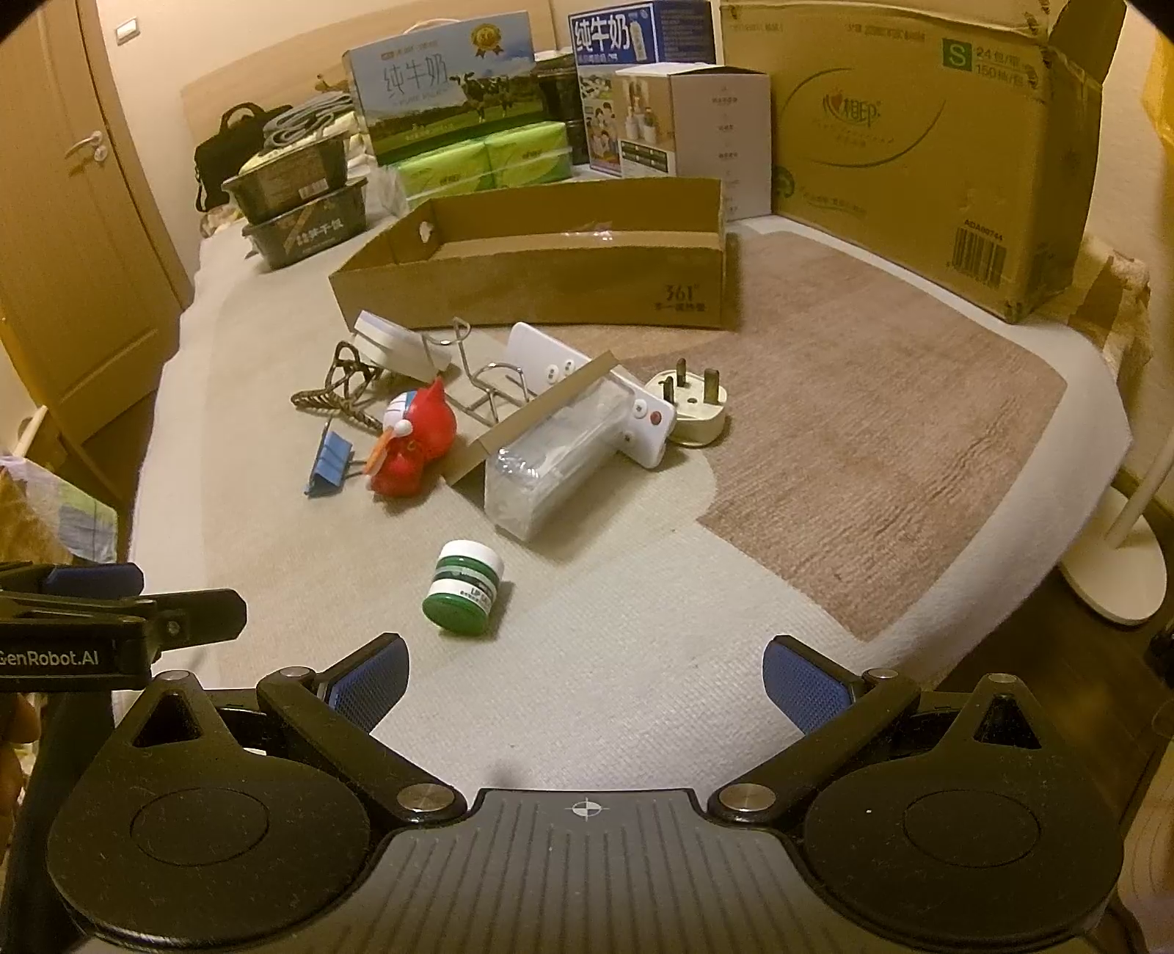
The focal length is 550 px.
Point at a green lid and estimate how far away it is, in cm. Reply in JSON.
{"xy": [464, 588], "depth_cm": 23.0}
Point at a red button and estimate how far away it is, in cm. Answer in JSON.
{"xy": [656, 418], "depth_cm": 29.0}
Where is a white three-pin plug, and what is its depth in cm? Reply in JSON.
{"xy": [690, 404], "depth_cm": 30.8}
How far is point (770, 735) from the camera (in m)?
0.194
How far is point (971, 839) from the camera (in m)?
0.041
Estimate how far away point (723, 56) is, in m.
0.521
